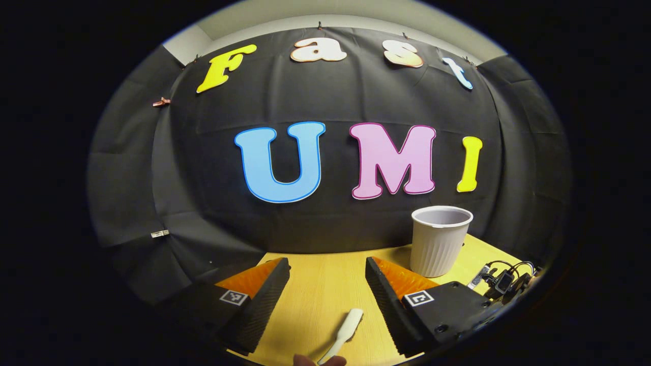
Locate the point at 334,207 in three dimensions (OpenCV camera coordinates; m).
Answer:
(0.033, 0.084, 0.549)

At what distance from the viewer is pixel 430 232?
384 millimetres

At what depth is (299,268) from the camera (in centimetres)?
53.0

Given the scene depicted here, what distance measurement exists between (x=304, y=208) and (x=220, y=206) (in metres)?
0.342

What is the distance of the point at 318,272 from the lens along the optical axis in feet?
1.637

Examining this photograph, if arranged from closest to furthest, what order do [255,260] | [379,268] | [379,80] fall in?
[379,268] → [379,80] → [255,260]

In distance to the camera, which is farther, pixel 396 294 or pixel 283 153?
pixel 283 153

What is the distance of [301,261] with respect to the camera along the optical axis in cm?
58.2

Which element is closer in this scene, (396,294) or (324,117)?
(396,294)

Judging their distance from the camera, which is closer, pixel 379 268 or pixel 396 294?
pixel 396 294

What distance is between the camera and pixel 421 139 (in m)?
0.487

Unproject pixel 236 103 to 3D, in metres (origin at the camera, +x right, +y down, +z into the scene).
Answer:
(-0.323, -0.342, 0.458)

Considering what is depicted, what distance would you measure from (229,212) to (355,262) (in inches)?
20.77

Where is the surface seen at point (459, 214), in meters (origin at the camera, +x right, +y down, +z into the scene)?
(0.482, 0.116, 0.428)

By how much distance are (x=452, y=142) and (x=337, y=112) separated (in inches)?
19.12

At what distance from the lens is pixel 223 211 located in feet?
1.785

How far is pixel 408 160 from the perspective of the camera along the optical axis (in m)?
0.505

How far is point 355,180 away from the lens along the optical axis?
52.3cm

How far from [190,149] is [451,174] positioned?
1088mm

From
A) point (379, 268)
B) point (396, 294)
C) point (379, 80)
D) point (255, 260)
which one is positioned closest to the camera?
point (396, 294)

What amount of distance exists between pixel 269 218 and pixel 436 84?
932 mm

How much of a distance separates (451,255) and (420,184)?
1.010 ft

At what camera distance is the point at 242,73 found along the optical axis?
1.423 feet
